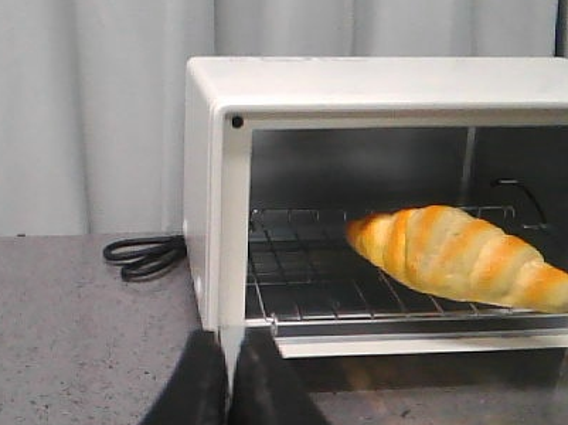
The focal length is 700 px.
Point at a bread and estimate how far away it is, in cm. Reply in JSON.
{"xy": [445, 252], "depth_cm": 44.9}
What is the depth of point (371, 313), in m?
0.50
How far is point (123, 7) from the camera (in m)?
0.70
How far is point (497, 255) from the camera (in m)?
0.44
